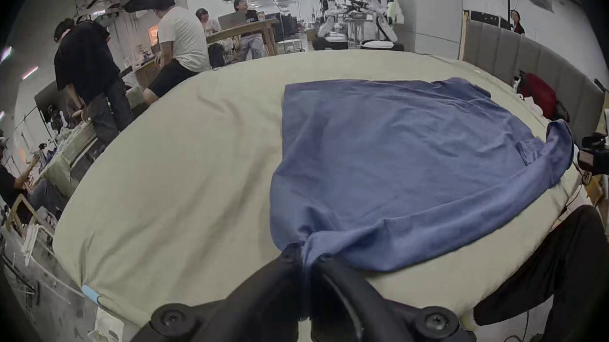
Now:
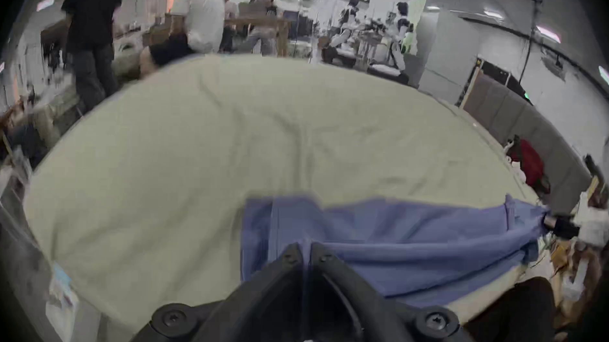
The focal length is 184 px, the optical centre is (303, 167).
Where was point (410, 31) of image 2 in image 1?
[391, 0]
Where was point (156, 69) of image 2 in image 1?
[158, 98]
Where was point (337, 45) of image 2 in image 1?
[325, 34]
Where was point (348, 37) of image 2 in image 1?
[333, 23]
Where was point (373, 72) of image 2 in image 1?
[367, 49]
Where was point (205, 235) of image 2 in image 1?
[216, 220]
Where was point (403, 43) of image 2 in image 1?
[387, 14]
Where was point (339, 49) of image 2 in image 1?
[328, 37]
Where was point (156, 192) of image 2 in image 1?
[169, 194]
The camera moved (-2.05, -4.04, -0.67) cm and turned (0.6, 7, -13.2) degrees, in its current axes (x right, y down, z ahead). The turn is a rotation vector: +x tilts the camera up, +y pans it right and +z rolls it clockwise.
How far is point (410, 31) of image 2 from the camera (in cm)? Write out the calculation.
Match in image 1: (391, 0)
Lens distortion: too large to triangulate
Estimated depth ≈ 204.8 cm
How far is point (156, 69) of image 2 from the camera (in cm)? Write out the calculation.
Match in image 1: (158, 98)
Lens distortion: too large to triangulate
Estimated depth ≈ 91.4 cm
